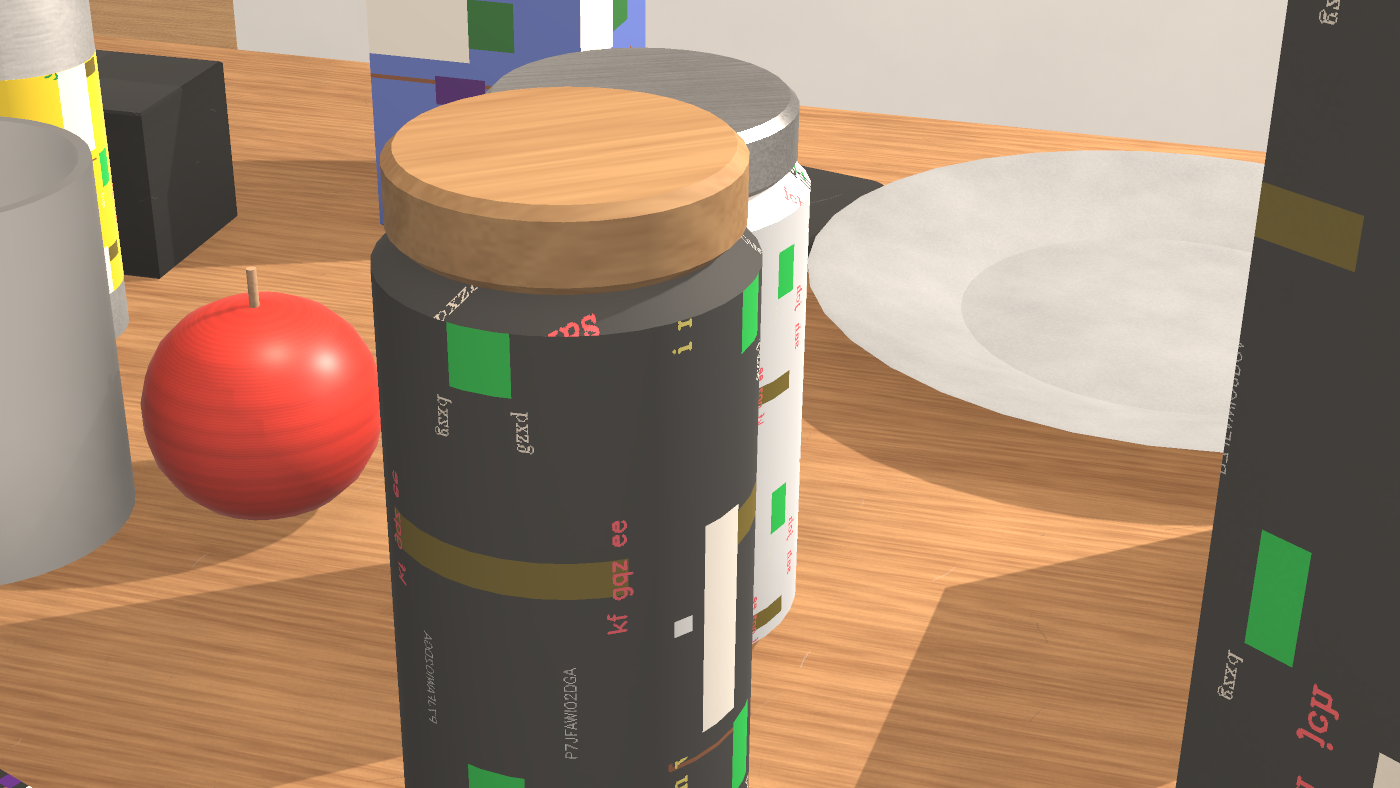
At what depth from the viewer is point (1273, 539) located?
27.4cm

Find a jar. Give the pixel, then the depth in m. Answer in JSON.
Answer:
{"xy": [570, 440], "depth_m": 0.326}

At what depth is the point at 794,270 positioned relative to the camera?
1.440ft

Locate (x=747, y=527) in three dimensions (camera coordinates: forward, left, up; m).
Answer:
(0.359, -0.008, -0.023)

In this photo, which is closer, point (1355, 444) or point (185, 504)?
point (1355, 444)

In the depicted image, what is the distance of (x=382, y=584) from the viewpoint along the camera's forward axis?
50.2 cm

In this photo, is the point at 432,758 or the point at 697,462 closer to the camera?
the point at 697,462

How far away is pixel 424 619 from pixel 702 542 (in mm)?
51

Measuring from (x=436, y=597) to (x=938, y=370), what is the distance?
0.257m

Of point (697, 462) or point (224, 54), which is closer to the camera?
point (697, 462)

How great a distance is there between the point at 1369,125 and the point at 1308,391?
3.6 centimetres

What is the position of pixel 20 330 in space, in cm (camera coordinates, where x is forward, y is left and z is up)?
(47.7, 15.8, 1.5)

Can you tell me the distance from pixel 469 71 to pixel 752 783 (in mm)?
316

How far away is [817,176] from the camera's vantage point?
0.732m

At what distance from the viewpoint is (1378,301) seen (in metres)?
0.251

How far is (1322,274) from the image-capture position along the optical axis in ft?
0.839

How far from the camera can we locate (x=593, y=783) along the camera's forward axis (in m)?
0.357

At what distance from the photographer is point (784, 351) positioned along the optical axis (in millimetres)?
444
